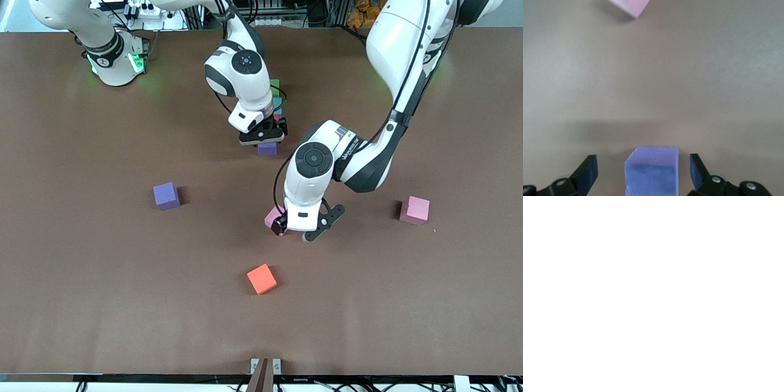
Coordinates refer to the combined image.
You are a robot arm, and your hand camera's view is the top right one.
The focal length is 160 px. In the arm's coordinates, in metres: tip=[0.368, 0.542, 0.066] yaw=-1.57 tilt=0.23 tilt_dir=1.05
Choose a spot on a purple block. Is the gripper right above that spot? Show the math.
Purple block: at (652, 170)
Spot straight below the gripper: (655, 139)
Offset right in the picture: about 0.007 m
Offset up in the picture: about -0.019 m
Picture right, in the arm's axes = (cos(yaw), sin(yaw)) = (cos(-1.57), sin(-1.57)) = (0.001, -1.000)
Picture up, in the arm's axes = (-sin(yaw), cos(yaw)) = (1.000, 0.001)
Move = offset right * picture right + offset up * picture up = 0.007 * (0.001, -1.000) + (-0.019) * (1.000, 0.001) = (-0.019, -0.007) m
Goal = tip + move = (0.368, 0.542) + (-0.019, -0.007) = (0.349, 0.535) m
Length of the move = sqrt((-0.019)^2 + (-0.007)^2) = 0.02025 m
Lined up (within 0.02 m)? 0.02025 >= 0.02, so no
